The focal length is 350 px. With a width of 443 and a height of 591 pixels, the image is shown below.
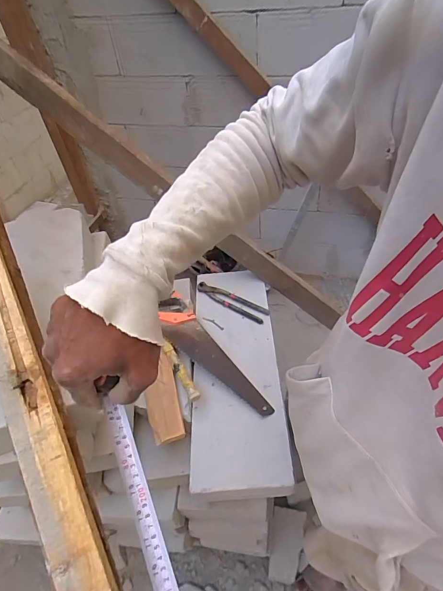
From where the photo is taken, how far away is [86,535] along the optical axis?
415mm

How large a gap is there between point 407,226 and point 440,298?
0.07 m

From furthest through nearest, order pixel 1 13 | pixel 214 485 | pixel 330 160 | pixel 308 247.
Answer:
pixel 308 247
pixel 1 13
pixel 214 485
pixel 330 160

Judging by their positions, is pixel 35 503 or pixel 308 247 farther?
pixel 308 247

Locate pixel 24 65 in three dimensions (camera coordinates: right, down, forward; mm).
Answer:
(-405, -473, 741)

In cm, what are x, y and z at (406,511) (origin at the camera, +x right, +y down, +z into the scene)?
(19.5, 22.7, 35.1)

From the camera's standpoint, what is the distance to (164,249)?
304 millimetres

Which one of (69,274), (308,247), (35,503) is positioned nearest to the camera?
(35,503)

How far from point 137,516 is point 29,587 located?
125.7 cm

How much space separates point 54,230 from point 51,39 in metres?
1.13

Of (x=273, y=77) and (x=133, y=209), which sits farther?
(x=133, y=209)

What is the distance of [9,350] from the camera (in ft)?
1.58

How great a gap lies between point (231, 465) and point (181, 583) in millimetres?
756

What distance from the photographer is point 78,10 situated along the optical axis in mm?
1377

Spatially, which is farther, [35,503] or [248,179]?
[35,503]

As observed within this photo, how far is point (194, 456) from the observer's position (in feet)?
2.27

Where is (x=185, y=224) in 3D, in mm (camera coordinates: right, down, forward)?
(-33, -66, 323)

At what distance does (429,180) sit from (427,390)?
6.91 inches

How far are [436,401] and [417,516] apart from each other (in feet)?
0.52

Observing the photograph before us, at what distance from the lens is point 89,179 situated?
1.94 m

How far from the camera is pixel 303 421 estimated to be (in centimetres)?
46.4

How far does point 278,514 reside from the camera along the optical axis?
117.1 cm

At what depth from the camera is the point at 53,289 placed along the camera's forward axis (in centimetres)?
76.0
